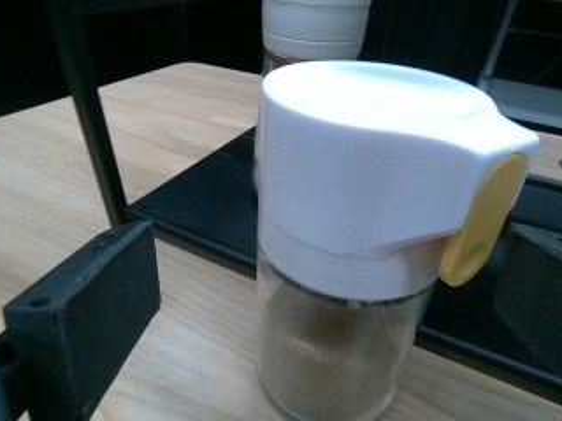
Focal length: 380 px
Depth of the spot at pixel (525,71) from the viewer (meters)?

1.586 m

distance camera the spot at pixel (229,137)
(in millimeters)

380 mm

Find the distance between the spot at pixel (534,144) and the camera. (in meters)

0.074 m

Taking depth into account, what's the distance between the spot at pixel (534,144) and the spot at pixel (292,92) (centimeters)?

5.3 cm

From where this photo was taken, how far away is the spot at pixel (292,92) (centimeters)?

9.1 cm

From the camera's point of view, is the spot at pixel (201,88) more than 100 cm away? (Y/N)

N

